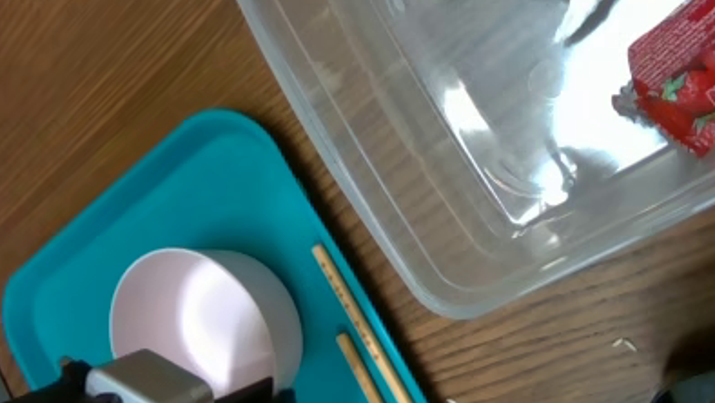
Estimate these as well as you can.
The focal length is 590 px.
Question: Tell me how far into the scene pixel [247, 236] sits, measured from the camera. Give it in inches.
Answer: About 14.5in.

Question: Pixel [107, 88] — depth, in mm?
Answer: About 408mm from the camera.

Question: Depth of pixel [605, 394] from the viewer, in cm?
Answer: Somewhere near 28.0cm.

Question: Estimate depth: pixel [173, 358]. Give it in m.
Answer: I'd say 0.387m.

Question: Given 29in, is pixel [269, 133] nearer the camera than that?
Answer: yes

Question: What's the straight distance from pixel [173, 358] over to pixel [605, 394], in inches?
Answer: Around 10.4in, point to point.

